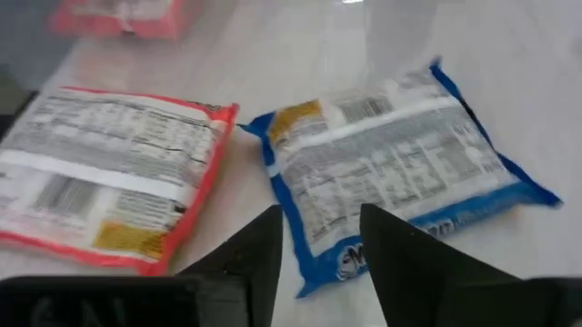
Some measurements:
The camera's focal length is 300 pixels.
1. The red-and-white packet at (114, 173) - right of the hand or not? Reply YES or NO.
NO
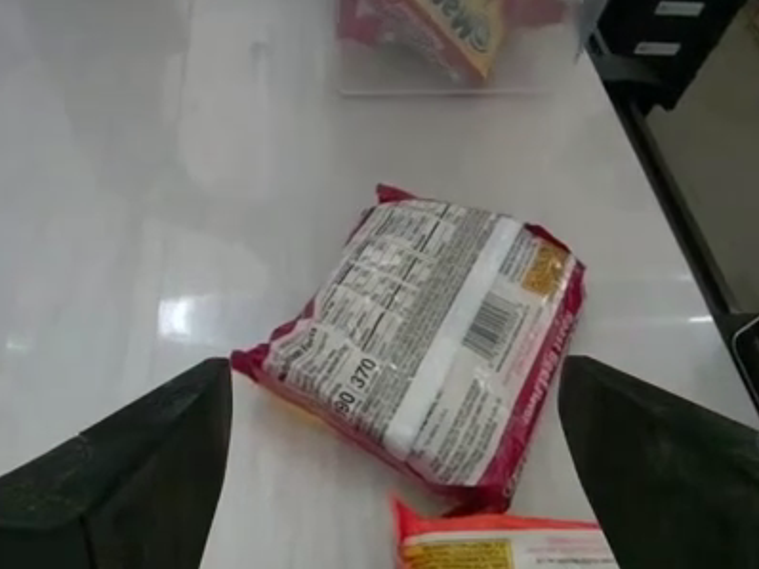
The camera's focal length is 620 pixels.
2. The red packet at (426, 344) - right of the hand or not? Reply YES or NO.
YES
